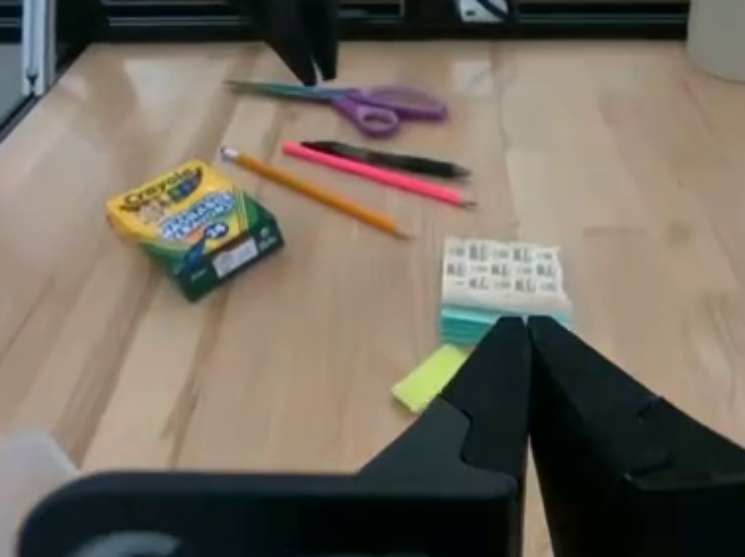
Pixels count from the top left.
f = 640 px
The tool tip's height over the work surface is 0.208 m.
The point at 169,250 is 0.026 m above the work surface.
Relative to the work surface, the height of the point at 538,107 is 0.000 m.
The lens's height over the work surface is 0.294 m.
